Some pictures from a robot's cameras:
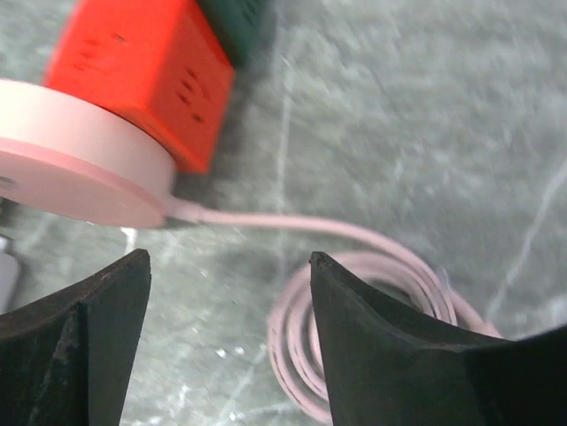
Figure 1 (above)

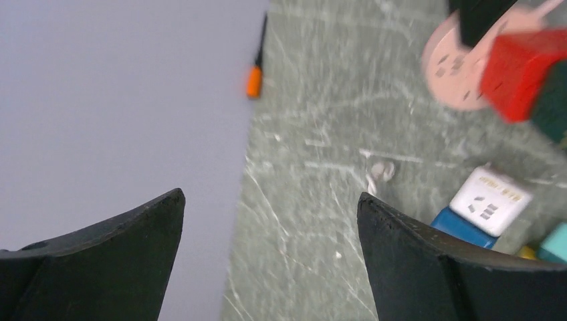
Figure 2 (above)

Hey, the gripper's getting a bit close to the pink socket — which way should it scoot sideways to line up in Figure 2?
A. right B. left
A.
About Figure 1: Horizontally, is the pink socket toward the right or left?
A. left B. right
A.
